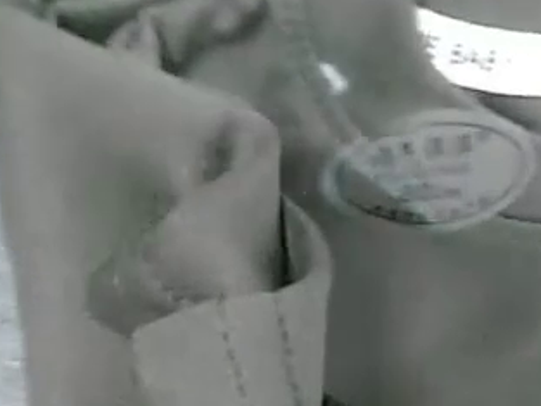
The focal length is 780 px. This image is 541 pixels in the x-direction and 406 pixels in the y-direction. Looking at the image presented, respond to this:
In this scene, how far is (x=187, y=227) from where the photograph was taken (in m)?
0.120

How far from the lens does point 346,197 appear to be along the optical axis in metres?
0.143

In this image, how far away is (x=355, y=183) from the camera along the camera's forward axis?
0.468ft

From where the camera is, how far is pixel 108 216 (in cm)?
13.0

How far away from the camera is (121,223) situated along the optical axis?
0.130m

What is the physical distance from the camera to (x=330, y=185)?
0.143 metres

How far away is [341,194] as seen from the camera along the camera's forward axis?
0.469 feet

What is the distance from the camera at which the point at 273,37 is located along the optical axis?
0.460 ft
